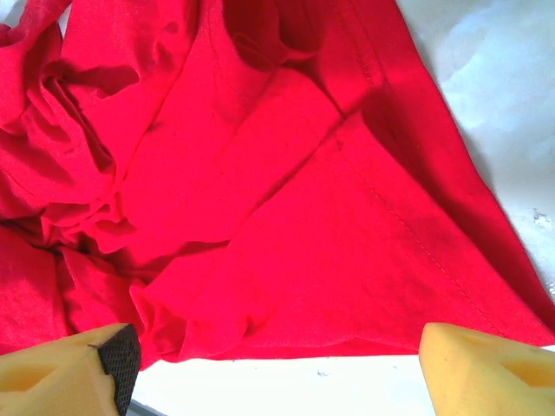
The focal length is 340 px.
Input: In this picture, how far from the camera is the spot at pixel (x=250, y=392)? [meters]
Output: 0.248 meters from the camera.
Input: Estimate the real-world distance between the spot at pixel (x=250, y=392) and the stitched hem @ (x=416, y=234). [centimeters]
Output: Approximately 18.7 centimeters.
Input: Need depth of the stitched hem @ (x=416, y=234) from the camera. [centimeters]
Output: Roughly 12.8 centimeters from the viewpoint.
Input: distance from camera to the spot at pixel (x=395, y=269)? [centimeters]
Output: It's roughly 13.3 centimeters from the lens.
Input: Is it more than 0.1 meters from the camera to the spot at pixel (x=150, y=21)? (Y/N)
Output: Y
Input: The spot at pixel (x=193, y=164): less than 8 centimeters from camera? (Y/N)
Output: N
